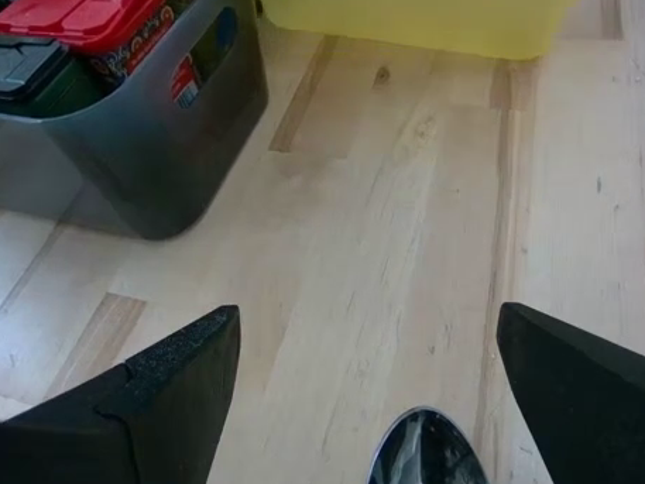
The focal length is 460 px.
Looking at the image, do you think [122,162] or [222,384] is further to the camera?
[122,162]

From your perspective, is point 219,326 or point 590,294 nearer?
point 219,326

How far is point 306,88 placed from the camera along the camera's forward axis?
26.7cm

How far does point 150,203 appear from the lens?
201mm

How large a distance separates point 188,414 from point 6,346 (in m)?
0.167

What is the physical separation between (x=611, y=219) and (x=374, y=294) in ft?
0.343

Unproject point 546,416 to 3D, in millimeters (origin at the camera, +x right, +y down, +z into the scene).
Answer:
(43, 33, 86)

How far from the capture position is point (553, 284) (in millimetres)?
176

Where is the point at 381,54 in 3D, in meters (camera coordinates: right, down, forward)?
(0.036, -0.113, 0.273)

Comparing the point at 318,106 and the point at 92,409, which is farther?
the point at 318,106

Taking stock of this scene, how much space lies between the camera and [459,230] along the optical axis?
0.643 feet

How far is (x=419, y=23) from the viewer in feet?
0.826

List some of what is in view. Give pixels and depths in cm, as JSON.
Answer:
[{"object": "shiny spoon bowl", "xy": [428, 452], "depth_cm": 12.9}]

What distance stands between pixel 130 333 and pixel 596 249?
0.638ft

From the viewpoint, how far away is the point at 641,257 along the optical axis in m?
0.176

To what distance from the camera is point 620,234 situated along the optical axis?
18.3cm

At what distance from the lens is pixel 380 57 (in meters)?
0.273
